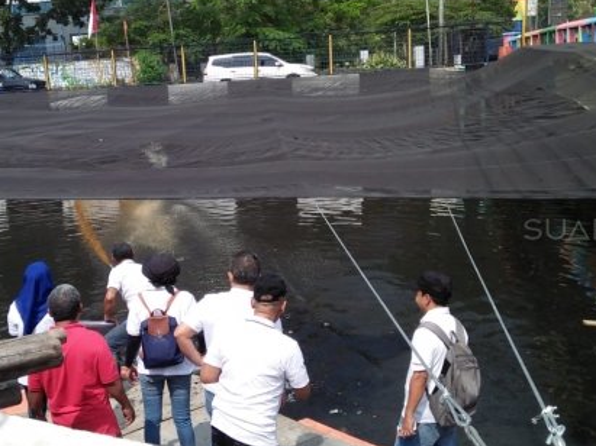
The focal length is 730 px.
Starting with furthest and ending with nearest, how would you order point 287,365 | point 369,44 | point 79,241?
1. point 369,44
2. point 79,241
3. point 287,365

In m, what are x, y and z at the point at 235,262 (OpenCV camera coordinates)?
(-0.36, 0.23, 4.18)

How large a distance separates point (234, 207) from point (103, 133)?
827 cm

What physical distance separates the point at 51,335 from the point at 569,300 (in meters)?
6.52

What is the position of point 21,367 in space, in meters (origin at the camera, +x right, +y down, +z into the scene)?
(-1.54, 0.80, 3.95)

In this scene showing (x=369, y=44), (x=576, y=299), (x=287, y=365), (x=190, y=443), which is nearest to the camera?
(x=287, y=365)

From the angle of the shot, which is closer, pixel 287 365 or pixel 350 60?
pixel 287 365

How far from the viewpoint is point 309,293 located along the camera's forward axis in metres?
9.18

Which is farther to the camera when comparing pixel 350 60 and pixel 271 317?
pixel 350 60

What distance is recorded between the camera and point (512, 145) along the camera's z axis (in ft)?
16.3

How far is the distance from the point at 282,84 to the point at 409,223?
5596mm

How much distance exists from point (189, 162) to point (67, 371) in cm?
209

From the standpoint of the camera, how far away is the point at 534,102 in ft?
19.1

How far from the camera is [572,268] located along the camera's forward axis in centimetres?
994

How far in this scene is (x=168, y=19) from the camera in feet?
135

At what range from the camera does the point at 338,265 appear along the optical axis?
33.8 feet

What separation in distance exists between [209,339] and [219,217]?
948cm

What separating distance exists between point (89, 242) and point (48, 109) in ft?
16.5

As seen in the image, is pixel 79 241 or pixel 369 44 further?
pixel 369 44

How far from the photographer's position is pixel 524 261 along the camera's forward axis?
405 inches

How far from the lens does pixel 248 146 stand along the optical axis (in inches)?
225

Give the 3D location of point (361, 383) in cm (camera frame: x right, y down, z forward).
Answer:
(58, 148, 674)

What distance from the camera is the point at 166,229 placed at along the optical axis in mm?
12677
